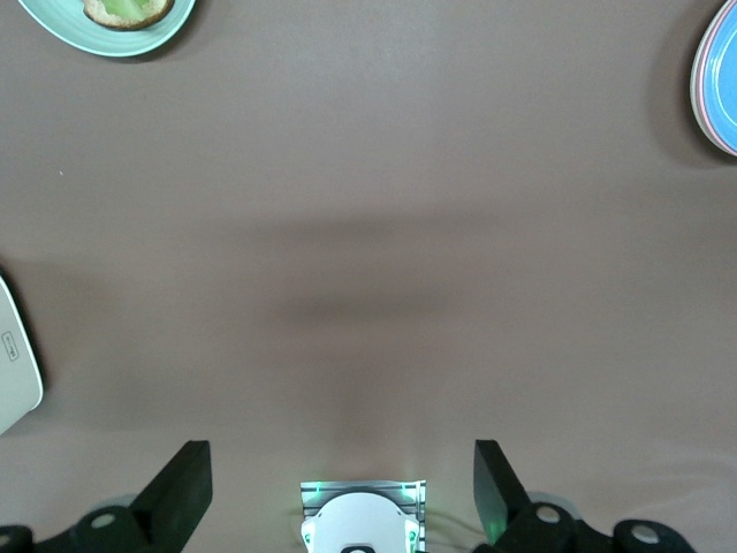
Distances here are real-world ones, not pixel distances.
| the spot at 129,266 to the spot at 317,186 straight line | 10 in |
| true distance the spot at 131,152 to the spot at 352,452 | 20 in |
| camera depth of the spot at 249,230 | 22 in |
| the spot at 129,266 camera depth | 22 in |
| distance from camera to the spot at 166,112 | 20 in |
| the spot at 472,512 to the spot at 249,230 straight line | 22 in |
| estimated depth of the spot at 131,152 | 20 in |
